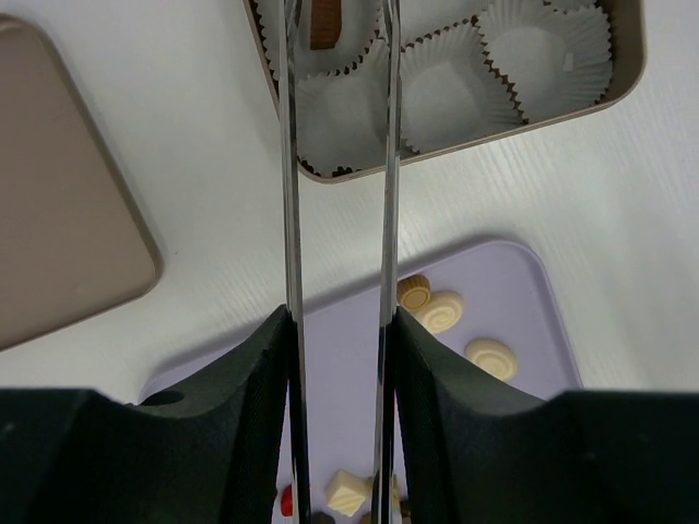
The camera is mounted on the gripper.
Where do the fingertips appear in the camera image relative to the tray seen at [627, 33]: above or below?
In the camera image, the fingertips are below the tray seen at [627, 33].

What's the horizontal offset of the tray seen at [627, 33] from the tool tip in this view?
I'd say 14.3 centimetres right.

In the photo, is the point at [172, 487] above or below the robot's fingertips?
The point at [172, 487] appears below the robot's fingertips in the photo.

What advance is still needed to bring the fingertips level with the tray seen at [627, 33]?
Around 14.2 centimetres to go.

